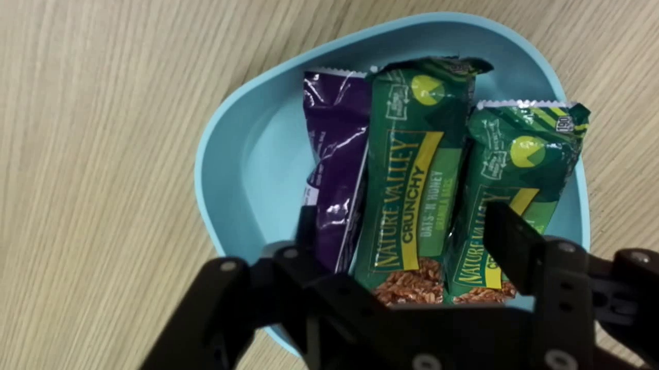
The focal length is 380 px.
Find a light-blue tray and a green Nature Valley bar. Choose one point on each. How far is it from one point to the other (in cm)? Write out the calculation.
Light-blue tray: at (258, 154), depth ≈ 21.4 cm
Green Nature Valley bar: at (406, 195), depth ≈ 16.6 cm
Difference across the image ≈ 7.8 cm
Depth difference = 21.4 - 16.6 = 4.8 cm
Total distance = √(difference across the image² + depth difference²) = √(7.8² + 4.8²) = 9.2 cm
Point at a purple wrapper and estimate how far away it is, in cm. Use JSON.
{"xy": [336, 154], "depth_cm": 17.5}
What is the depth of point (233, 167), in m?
0.21
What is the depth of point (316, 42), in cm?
19.3
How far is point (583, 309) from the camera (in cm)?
8.3
